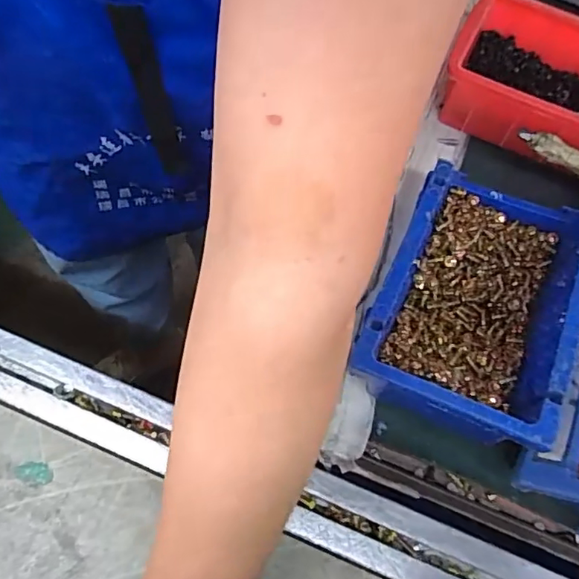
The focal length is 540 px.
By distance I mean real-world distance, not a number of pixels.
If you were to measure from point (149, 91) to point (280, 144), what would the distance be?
0.357m

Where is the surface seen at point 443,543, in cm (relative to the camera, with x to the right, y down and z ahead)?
(9.3, 15.0, 31.6)

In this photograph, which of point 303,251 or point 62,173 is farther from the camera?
point 62,173

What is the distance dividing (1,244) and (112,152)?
803 millimetres

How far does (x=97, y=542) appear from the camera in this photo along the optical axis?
12.29 inches

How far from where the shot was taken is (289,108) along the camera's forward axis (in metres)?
0.149

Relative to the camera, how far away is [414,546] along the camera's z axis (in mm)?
319

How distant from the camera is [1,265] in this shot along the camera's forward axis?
1.203m

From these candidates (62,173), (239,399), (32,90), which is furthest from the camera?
(62,173)

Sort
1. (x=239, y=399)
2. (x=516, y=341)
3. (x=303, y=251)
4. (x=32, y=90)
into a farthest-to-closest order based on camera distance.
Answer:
1. (x=32, y=90)
2. (x=516, y=341)
3. (x=239, y=399)
4. (x=303, y=251)

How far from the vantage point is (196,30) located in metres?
0.426

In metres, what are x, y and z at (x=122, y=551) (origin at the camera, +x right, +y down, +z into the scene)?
(-0.095, 0.150, 0.311)

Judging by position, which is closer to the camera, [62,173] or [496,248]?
[496,248]

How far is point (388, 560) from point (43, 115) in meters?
0.481

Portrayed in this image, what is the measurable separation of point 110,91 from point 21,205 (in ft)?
0.823

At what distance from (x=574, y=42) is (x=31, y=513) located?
0.508 metres

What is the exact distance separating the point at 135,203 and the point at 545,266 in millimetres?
462

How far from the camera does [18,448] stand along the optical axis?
332 mm

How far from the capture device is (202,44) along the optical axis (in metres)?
0.437

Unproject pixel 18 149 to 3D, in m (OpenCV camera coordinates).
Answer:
(-0.275, -0.143, 0.555)

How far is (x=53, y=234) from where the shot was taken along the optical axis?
663 mm

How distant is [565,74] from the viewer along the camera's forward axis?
41.4 cm
